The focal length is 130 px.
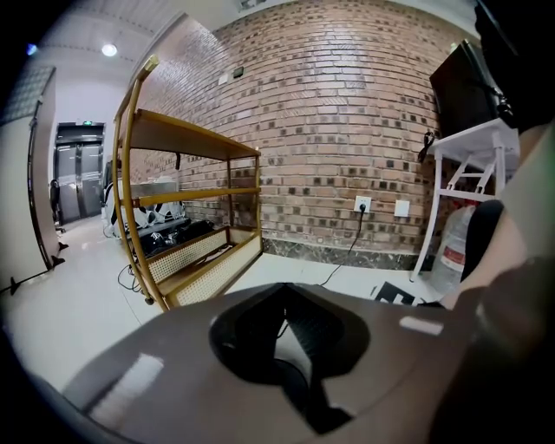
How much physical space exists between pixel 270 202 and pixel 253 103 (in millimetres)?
708

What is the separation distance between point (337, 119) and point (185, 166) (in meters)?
1.333

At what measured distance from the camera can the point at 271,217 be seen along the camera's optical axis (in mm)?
877

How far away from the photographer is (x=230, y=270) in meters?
0.566

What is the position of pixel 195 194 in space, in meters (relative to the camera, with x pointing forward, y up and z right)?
(0.367, 0.079, -0.269)

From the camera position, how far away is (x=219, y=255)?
2.849ft

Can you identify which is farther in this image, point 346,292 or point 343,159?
point 343,159

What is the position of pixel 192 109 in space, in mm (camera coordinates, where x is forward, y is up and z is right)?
(891, 1052, -840)

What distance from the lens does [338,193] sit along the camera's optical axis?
704 millimetres

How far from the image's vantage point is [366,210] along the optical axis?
0.665 m

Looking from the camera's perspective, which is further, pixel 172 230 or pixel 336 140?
pixel 172 230

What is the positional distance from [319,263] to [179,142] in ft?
3.167

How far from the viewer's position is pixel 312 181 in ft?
2.419

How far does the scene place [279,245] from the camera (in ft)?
2.913

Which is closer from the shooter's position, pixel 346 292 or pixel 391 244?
pixel 346 292

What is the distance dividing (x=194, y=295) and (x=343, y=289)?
654 mm

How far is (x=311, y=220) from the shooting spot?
0.794 meters
